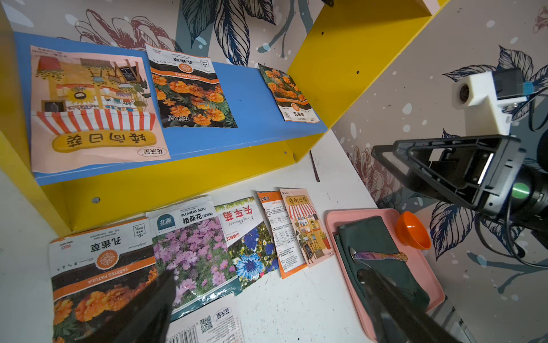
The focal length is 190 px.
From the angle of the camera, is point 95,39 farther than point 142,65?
Yes

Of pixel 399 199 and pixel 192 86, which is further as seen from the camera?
pixel 399 199

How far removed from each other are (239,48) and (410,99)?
0.583 metres

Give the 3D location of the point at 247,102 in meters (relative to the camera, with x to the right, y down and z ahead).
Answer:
(-0.045, -0.120, 0.381)

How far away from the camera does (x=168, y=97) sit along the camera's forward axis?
28.8 centimetres

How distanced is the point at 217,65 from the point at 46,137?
0.290 metres

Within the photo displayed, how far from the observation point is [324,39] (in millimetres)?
450

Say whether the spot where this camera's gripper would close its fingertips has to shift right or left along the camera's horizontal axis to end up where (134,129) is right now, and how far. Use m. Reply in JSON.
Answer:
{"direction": "left", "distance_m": 0.164}

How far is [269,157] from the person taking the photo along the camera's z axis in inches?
20.81

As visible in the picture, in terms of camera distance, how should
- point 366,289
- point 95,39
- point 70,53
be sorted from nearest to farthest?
point 366,289 → point 70,53 → point 95,39

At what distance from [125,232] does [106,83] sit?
19.8 centimetres

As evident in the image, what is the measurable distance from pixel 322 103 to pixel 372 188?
0.460m

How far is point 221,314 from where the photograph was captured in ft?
0.964

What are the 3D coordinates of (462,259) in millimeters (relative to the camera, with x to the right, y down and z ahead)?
(564, 253, 565)

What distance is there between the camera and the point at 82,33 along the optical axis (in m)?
0.412

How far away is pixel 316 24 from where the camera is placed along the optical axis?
0.459 m

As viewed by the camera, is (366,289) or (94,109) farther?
(94,109)

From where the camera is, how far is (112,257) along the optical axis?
27.0 cm

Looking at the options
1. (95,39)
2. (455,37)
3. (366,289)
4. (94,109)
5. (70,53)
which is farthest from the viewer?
(455,37)

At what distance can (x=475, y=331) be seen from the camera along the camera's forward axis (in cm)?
54.8

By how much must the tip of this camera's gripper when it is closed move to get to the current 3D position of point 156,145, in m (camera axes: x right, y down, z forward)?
(-0.140, -0.075, 0.140)

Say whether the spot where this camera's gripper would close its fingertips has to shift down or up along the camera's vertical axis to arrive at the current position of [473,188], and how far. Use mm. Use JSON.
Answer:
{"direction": "up", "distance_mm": 32}

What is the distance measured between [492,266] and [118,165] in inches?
33.77

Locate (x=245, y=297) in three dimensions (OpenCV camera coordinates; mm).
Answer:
(-44, 207, 329)

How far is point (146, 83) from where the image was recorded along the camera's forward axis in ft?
0.922

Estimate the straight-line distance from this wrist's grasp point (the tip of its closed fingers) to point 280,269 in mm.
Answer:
313

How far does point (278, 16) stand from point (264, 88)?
254 millimetres
